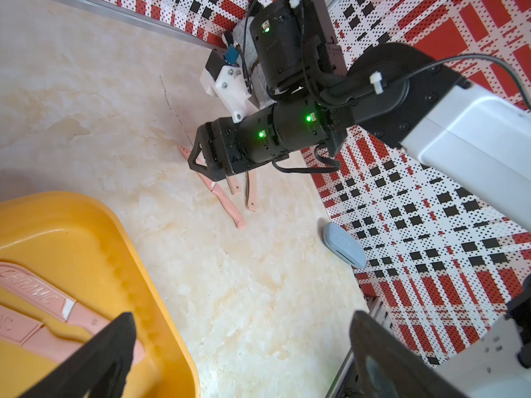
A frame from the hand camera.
Based on this wrist cam shot, is the salmon-pink fruit knife at (9, 326) left of where the TCP is now? Answer yes or no.
yes
Give the along-axis distance from the fingertip plane to the salmon-pink fruit knife at (9, 326). (in mm) Leave out the unit.
63
What up/down adjustment of the end effector, in its own frame, centers it on the salmon-pink fruit knife at (9, 326) (mm)?
94 down
